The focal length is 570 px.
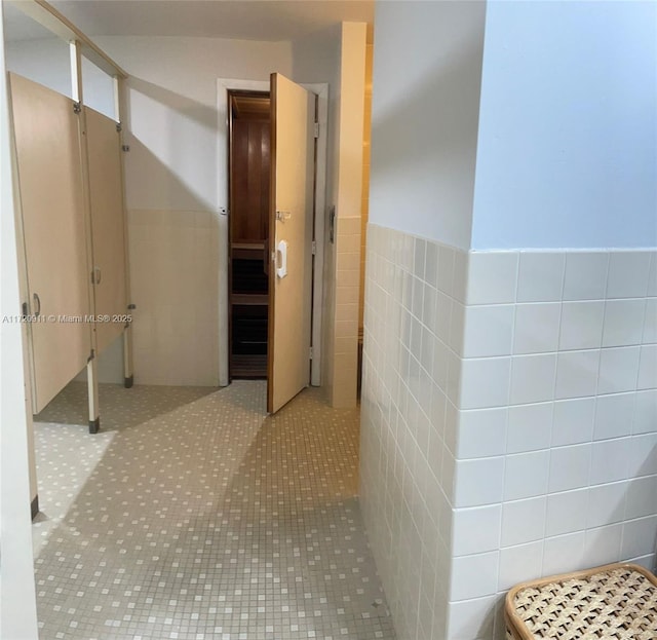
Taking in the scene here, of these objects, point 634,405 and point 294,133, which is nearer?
point 634,405

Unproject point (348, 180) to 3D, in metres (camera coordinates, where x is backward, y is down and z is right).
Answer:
(-3.27, -0.80, 0.12)

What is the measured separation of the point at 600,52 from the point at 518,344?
1.92 ft

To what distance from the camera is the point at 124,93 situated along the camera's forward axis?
11.4 ft

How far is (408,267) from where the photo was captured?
1.56 meters

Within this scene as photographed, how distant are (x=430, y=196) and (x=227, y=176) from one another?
100.0 inches

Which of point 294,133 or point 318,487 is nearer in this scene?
point 318,487

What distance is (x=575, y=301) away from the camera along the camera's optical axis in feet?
3.83

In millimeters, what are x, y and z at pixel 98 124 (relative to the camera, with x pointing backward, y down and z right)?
(-2963, -1017, -1201)

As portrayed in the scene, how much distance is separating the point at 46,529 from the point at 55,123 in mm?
1620

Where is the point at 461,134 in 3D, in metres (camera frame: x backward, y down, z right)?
(-1.16, -0.38, 0.27)

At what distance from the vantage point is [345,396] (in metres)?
3.48

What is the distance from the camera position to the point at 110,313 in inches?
126

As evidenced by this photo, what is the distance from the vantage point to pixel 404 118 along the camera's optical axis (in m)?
1.60

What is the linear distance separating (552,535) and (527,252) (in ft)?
2.12

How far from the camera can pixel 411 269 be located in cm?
153

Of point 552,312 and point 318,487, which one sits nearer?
point 552,312

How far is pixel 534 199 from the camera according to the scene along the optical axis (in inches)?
44.2

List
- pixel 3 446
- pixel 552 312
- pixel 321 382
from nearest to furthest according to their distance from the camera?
pixel 3 446, pixel 552 312, pixel 321 382

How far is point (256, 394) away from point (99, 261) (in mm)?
1284

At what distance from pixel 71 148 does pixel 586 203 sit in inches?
88.9

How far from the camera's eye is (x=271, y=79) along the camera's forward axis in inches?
117

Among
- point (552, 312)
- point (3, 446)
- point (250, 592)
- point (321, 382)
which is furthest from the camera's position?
point (321, 382)
